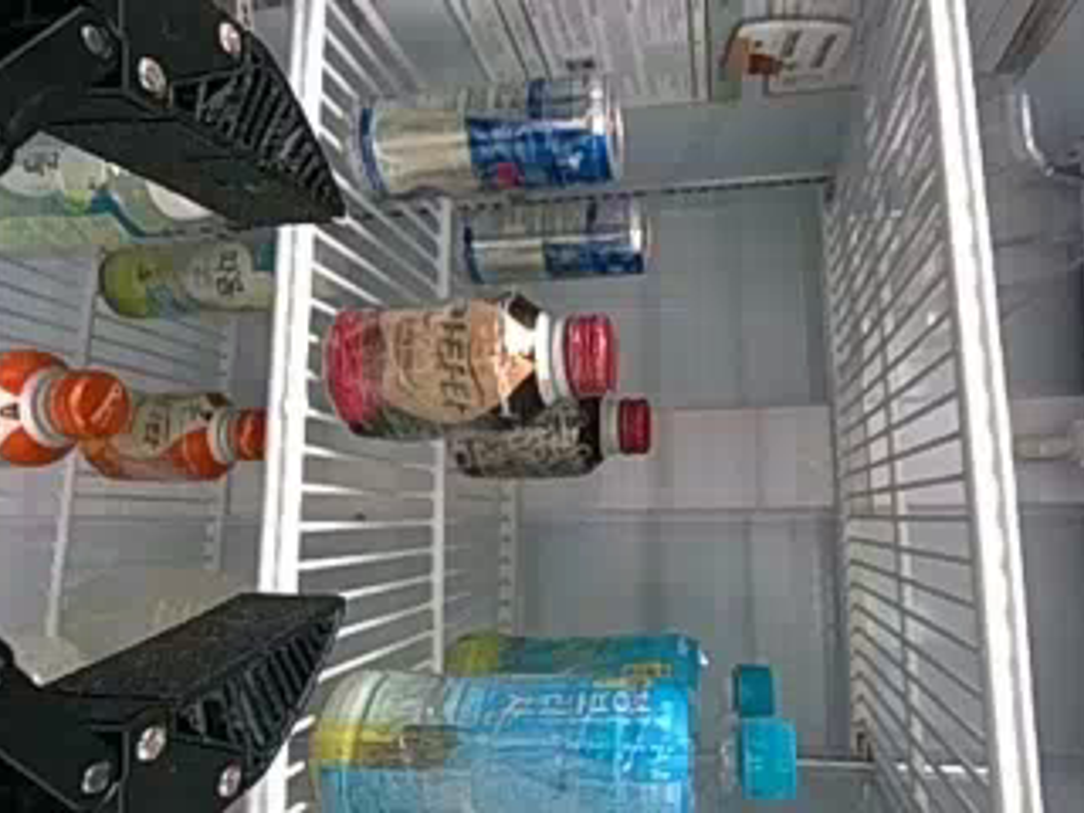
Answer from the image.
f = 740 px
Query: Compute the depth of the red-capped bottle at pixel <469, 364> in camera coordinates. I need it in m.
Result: It's 0.317 m away.
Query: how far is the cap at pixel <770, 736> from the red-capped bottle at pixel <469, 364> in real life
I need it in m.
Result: Approximately 0.203 m.
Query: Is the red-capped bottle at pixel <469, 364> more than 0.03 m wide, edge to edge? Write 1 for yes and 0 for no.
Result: 1
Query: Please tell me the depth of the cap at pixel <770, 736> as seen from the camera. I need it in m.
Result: Depth: 0.307 m.
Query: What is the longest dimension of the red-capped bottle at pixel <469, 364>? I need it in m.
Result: I'd say 0.129 m.
